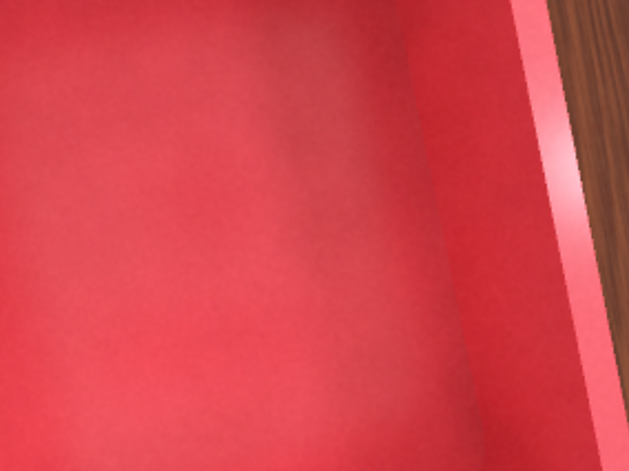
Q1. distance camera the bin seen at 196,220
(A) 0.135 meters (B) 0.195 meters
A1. B

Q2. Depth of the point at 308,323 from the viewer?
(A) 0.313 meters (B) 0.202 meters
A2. B

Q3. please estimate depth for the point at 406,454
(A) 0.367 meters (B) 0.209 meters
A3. B

